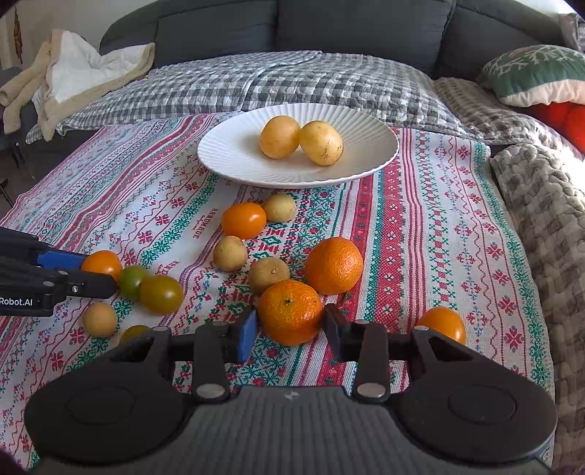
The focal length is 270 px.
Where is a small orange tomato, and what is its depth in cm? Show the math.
Position in the image: (242, 220)
Opposite edges: (221, 224), (266, 217)
Apparent size = √((266 - 221)² + (224 - 217)²) = 46 px
True size ≈ 3.6 cm
Distance from the camera = focal length · true size / apparent size = 270 · 3.6 / 46 = 21.1 cm
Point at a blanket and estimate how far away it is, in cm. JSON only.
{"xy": [88, 73], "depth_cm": 78.1}
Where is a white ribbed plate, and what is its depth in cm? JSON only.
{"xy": [228, 149], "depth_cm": 28.5}
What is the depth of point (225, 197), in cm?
26.2
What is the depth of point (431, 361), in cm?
6.5
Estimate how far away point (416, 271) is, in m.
0.183
